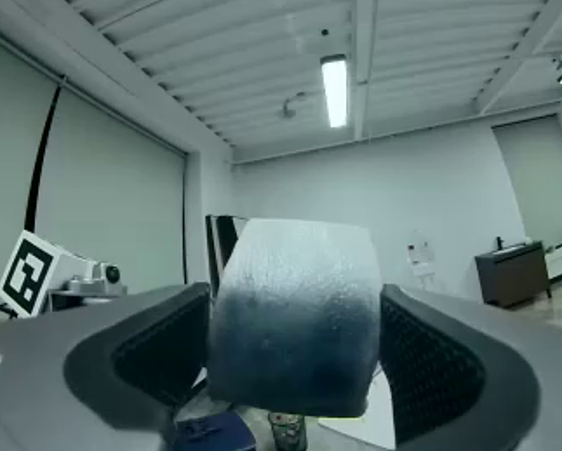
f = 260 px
Measured from the camera, the closer of pixel (428, 222) and pixel (70, 86) is pixel (70, 86).
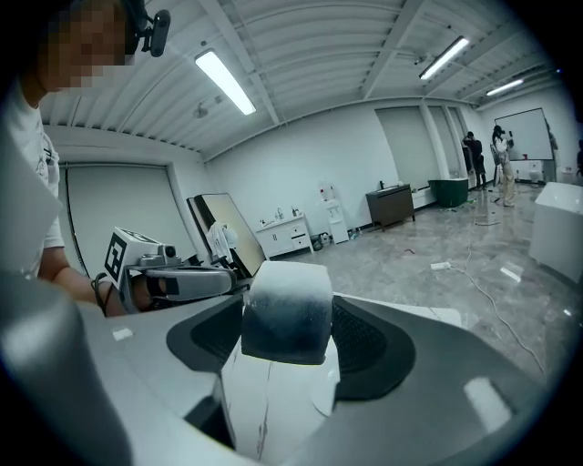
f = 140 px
Measured from the camera, the closer of pixel (208, 120) and pixel (241, 197) is pixel (208, 120).
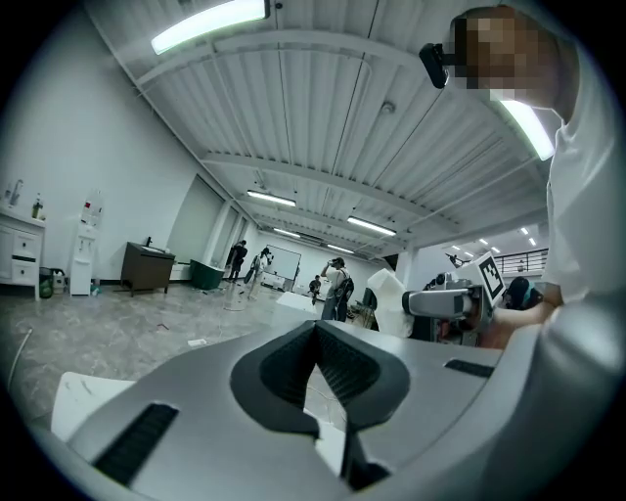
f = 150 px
Measured from the camera, the closer of pixel (428, 204) and pixel (204, 269) is pixel (428, 204).
